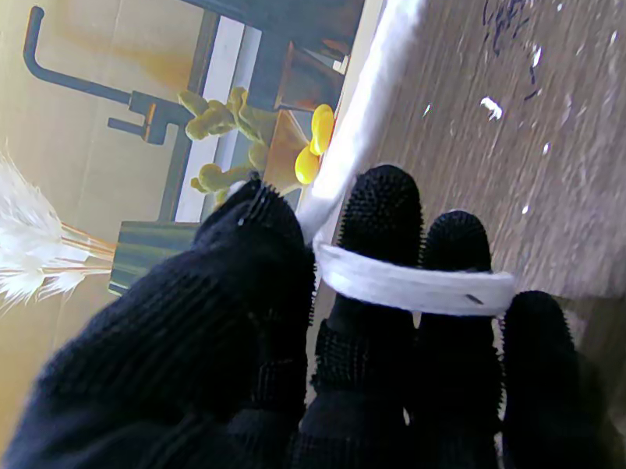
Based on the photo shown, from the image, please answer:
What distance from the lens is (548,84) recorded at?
0.156m

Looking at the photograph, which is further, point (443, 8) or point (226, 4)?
point (226, 4)

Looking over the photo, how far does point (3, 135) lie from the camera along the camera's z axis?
441 mm

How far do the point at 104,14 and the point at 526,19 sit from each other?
1.349 feet

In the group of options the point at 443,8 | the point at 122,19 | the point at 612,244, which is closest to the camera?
the point at 612,244

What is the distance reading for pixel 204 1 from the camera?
446 millimetres

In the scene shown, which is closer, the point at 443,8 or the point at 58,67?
the point at 443,8

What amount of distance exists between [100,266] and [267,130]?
23.0 centimetres

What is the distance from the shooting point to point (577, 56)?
5.69 inches

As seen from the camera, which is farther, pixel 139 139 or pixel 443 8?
pixel 139 139

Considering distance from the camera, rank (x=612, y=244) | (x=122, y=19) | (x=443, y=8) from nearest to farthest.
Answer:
(x=612, y=244) < (x=443, y=8) < (x=122, y=19)

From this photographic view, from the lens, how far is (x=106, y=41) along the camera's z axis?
441 millimetres

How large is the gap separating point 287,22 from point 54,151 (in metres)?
0.273

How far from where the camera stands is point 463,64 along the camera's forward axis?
8.93 inches

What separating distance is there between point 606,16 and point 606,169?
0.182 ft

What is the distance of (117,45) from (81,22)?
0.124 feet

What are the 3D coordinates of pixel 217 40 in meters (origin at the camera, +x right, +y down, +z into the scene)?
(-0.098, -0.201, 0.453)

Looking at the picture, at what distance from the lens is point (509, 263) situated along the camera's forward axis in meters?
0.156

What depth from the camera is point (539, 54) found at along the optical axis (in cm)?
16.5

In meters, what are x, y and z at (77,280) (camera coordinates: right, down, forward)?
(-0.246, 0.048, 0.469)

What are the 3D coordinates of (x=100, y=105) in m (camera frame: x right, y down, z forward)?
(-0.212, -0.130, 0.449)

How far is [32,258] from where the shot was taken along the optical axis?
459mm

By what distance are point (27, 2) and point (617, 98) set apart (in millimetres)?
510
